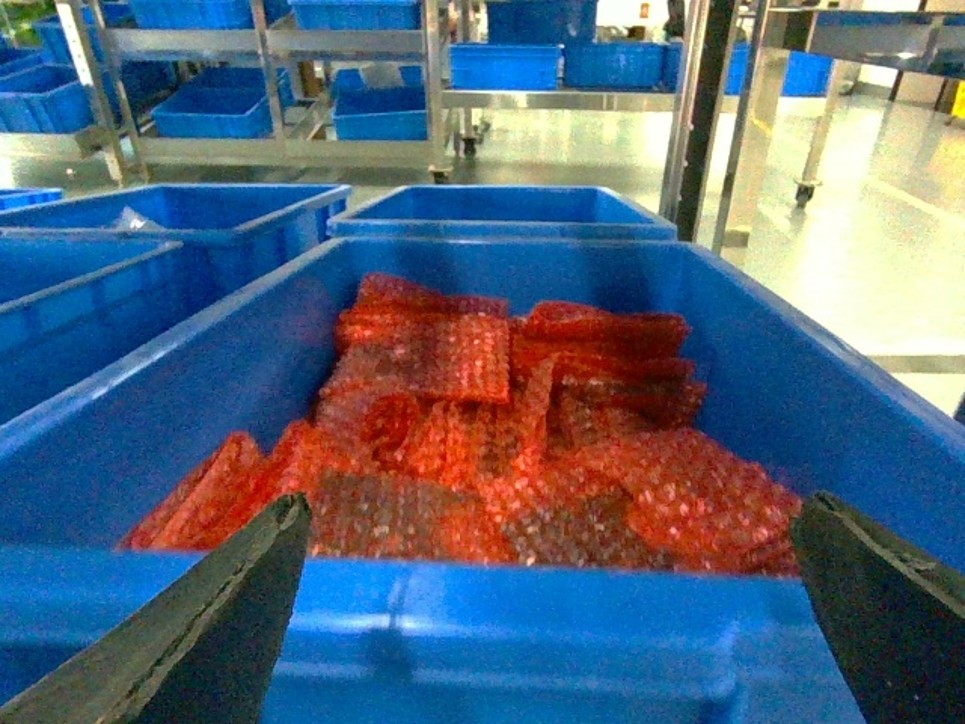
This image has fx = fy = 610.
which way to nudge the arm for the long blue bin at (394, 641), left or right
Left.
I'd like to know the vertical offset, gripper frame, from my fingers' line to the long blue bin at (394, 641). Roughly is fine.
44 mm down.
